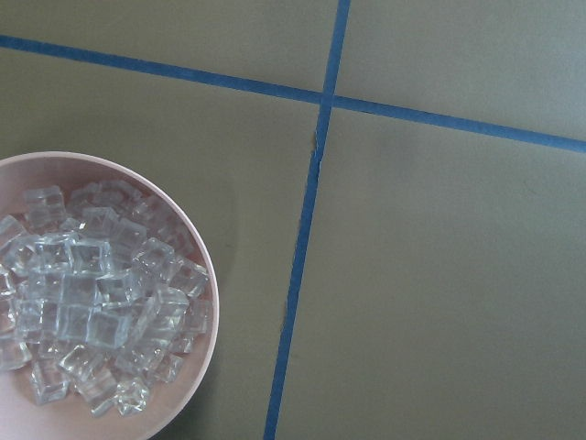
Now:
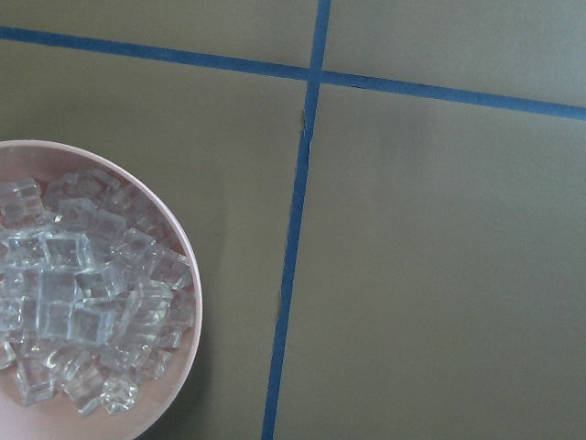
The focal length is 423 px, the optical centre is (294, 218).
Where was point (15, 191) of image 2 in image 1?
[40, 198]
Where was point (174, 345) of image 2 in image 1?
[185, 350]
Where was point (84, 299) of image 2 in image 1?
[103, 303]
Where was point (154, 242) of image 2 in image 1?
[172, 251]
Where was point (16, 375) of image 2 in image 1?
[31, 375]
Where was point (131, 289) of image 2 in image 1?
[149, 295]
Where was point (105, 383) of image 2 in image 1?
[118, 385]
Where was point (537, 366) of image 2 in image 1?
[527, 381]
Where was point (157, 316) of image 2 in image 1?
[172, 322]
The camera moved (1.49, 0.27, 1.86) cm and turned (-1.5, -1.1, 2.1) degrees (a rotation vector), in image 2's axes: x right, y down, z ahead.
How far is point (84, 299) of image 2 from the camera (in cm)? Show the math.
Same point in image 1: (103, 303)
Lens distortion: small
Corrected for the turn = (103, 303) rotated by (1.5, 1.1, -2.1) degrees = (117, 298)
Disparity in x = 117 − 84 = 33 px
Pixels from centre = 117 − 294 = -177 px
Depth = (focal length × move right − pixels from centre × move ahead) ÷ disparity = (423 × 1.49 − (-177) × 1.86) ÷ 33 = (630.27 − (-329.22)) ÷ 33 = 959.49 ÷ 33 = 29.1 cm
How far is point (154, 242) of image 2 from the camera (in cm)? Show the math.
Same point in image 1: (172, 251)
Lens distortion: small
Corrected for the turn = (172, 251) rotated by (1.5, 1.1, -2.1) degrees = (182, 244)
Disparity in x = 182 − 154 = 28 px
Pixels from centre = 182 − 294 = -112 px
Depth = (focal length × move right − pixels from centre × move ahead) ÷ disparity = (423 × 1.49 − (-112) × 1.86) ÷ 28 = (630.27 − (-208.32)) ÷ 28 = 838.59 ÷ 28 = 29.9 cm
